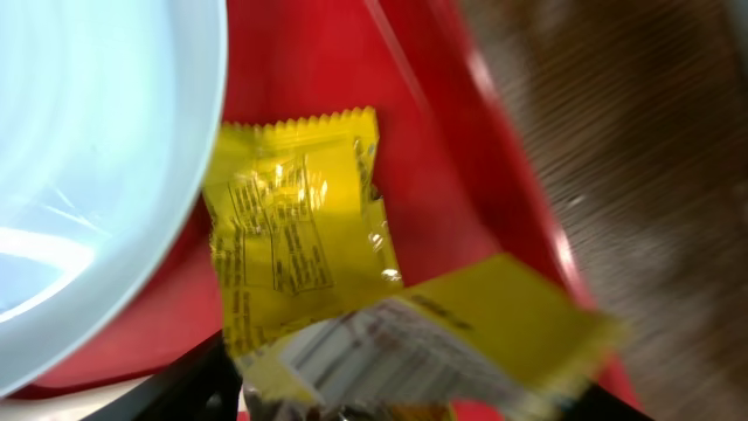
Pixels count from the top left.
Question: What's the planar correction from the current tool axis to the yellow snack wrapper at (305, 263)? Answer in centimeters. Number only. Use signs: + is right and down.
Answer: (-1.5, -2.2)

